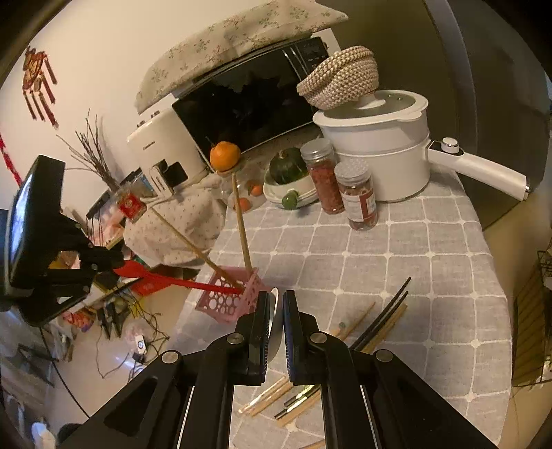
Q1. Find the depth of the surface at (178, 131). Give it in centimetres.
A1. 57.0 centimetres

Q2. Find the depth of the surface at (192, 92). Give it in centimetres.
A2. 42.0 centimetres

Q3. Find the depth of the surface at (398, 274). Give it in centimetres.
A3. 27.9 centimetres

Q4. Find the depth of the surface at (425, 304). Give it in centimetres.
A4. 22.9 centimetres

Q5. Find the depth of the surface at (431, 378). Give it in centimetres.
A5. 16.3 centimetres

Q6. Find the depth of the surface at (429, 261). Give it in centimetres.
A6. 26.3 centimetres

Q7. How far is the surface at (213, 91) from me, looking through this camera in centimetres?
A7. 43.0 centimetres

